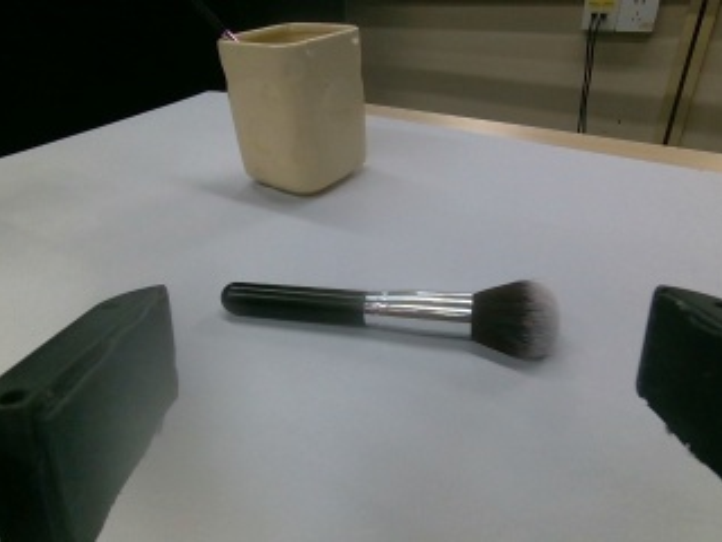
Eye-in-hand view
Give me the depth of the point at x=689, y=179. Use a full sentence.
The camera is separated from the point at x=689, y=179 by 0.351 meters.
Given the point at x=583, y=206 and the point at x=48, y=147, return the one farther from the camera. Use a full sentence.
Between the point at x=583, y=206 and the point at x=48, y=147, the object deeper in the scene is the point at x=48, y=147.
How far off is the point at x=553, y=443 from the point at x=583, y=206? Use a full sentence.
As the crow flies, the point at x=583, y=206 to the point at x=553, y=443 is 0.199 meters.
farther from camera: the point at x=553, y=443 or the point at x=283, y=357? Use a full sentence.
Comparing the point at x=553, y=443 with the point at x=283, y=357, the object at greater depth is the point at x=283, y=357.
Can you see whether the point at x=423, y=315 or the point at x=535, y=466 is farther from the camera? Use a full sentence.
As for the point at x=423, y=315 and the point at x=535, y=466, the farther away is the point at x=423, y=315.
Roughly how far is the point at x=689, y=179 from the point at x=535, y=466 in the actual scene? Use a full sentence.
The point at x=689, y=179 and the point at x=535, y=466 are 0.283 meters apart.
